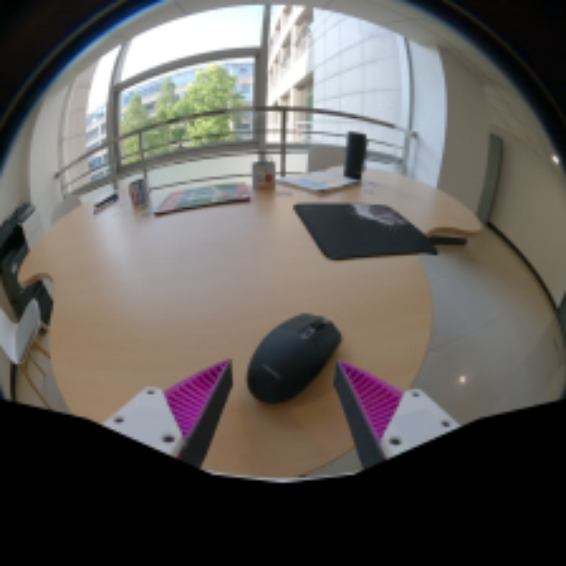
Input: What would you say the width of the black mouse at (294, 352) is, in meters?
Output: 0.058 meters
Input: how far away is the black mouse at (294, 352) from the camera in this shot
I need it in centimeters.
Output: 18.6 centimeters
